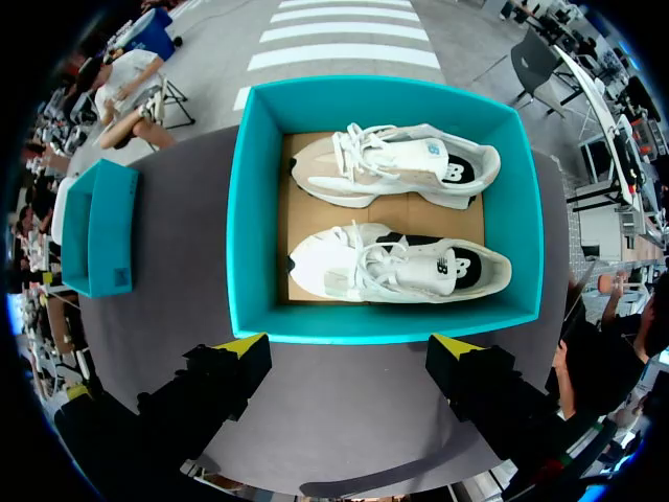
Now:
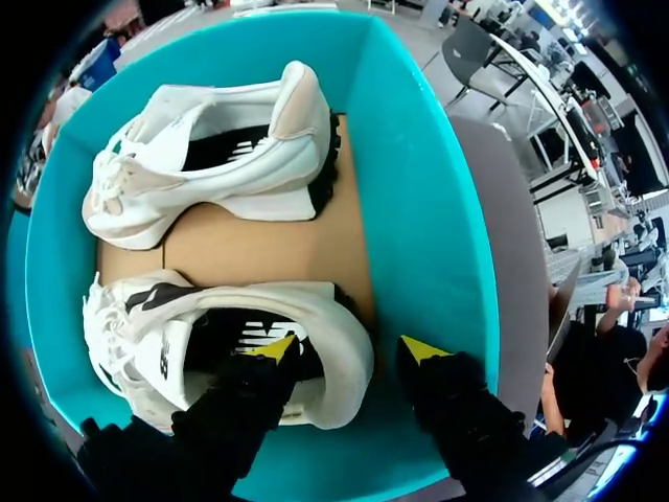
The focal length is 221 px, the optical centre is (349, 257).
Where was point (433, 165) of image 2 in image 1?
[531, 210]
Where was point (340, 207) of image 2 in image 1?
[473, 207]
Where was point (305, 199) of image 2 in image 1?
[466, 201]
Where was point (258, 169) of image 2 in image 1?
[470, 191]
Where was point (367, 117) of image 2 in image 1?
hidden
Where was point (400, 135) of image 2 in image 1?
[519, 190]
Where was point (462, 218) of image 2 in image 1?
[537, 230]
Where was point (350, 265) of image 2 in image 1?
[476, 237]
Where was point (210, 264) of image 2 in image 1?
[406, 224]
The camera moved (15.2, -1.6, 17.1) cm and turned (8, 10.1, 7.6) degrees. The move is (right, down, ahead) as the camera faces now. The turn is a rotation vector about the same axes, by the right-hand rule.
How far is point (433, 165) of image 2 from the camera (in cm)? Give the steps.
Match in image 1: (531, 210)
Lens distortion: too large to triangulate
Depth ≈ 8.8 cm
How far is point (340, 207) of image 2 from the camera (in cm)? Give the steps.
Match in image 1: (473, 207)
Lens distortion: too large to triangulate
Depth ≈ 20.3 cm
